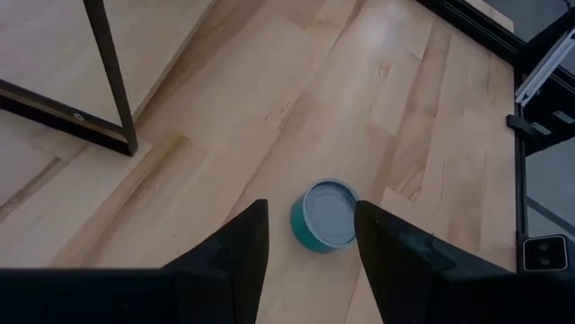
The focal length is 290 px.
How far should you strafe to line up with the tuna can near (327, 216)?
right: 2.5 cm
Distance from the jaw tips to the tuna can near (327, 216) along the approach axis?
around 14.5 cm
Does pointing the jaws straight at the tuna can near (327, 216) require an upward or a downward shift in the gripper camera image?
down
